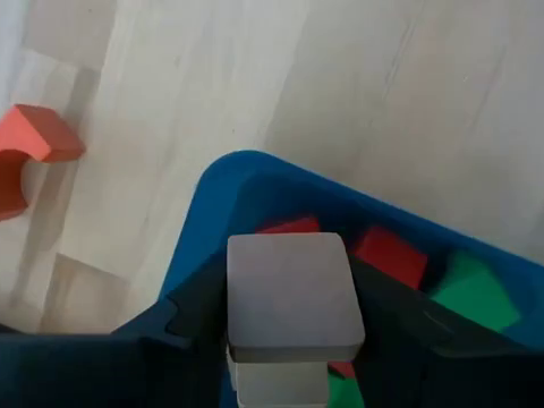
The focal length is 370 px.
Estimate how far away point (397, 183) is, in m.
0.187
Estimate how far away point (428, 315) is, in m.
0.066
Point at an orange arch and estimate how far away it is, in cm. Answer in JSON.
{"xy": [3, 164], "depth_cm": 19.3}
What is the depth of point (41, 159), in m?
0.175
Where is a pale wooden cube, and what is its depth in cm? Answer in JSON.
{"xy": [292, 288], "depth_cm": 8.4}
